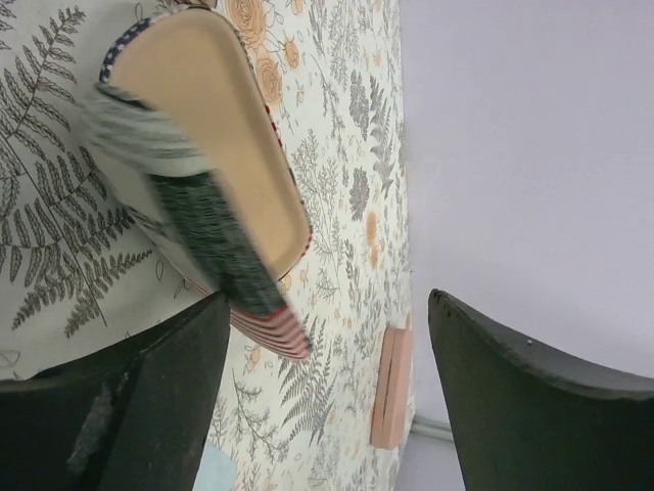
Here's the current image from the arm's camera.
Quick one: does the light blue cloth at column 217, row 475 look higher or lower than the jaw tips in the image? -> lower
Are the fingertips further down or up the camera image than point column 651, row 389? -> up
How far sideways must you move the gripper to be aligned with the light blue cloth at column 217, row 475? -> left: 6.7 centimeters
